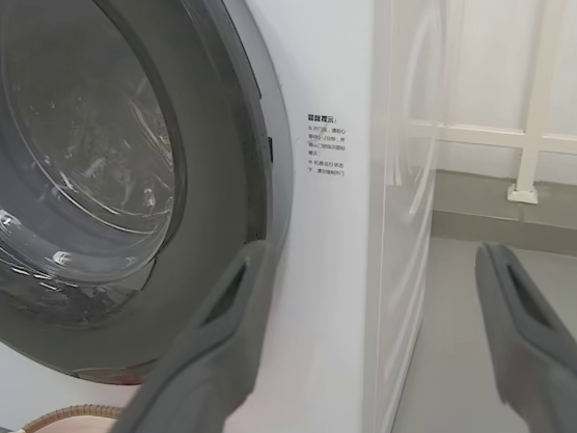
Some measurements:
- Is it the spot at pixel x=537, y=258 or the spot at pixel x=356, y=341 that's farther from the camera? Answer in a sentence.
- The spot at pixel x=537, y=258 is the farther one.
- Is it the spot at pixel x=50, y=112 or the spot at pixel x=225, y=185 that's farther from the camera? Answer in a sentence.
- The spot at pixel x=50, y=112 is the farther one.
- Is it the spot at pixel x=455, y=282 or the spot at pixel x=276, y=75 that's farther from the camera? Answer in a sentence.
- The spot at pixel x=455, y=282 is the farther one.
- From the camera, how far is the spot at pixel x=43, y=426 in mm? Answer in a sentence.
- It's roughly 635 mm from the lens.
